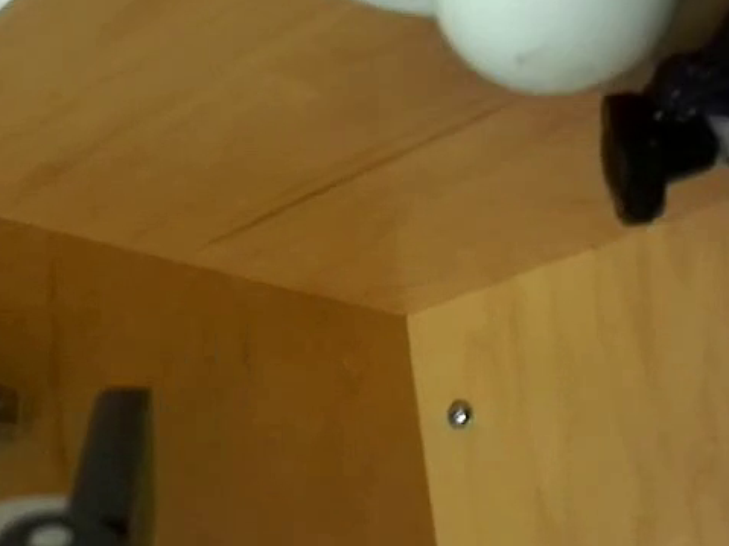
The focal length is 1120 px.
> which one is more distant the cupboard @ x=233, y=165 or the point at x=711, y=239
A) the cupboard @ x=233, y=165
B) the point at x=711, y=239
B
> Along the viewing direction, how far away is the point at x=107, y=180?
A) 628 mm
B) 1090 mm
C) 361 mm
C
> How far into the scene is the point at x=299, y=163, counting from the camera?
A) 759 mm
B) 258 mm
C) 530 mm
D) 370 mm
D
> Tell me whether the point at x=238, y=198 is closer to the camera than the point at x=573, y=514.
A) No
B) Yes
B
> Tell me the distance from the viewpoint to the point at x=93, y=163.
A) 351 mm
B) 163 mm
A
